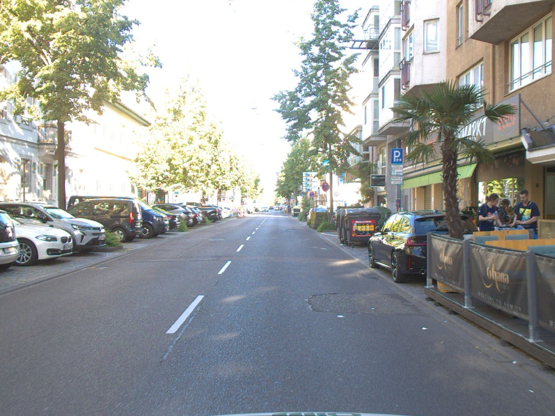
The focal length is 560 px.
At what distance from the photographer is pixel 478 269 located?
7478 mm

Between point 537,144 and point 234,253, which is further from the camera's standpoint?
point 234,253

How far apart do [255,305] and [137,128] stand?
43475 mm

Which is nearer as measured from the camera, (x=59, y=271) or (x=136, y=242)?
(x=59, y=271)

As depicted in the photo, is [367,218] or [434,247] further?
[367,218]

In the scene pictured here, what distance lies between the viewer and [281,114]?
34.6 m

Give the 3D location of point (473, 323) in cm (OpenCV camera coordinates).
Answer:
(267, 150, 759)

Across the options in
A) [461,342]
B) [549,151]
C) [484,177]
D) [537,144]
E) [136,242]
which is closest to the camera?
[461,342]

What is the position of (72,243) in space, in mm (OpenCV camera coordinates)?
(-5617, 930, 15452)

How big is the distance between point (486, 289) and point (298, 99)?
30.1 m

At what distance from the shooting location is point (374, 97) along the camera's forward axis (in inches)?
1480

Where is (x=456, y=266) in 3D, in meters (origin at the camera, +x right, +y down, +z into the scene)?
(2.70, 0.85, 8.41)

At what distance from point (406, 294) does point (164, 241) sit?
17.2 meters

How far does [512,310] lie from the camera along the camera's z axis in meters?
6.39

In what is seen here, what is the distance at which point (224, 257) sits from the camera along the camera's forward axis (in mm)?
17312

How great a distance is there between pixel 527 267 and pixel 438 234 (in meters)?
3.57

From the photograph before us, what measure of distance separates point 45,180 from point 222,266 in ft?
65.5

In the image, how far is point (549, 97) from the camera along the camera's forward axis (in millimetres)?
15137

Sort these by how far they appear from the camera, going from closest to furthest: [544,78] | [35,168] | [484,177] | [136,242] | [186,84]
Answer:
[544,78]
[484,177]
[136,242]
[35,168]
[186,84]

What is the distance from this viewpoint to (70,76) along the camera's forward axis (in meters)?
18.7

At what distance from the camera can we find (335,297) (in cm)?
982

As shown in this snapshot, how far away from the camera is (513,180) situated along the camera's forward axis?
1770 centimetres

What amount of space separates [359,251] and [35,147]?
18228 millimetres
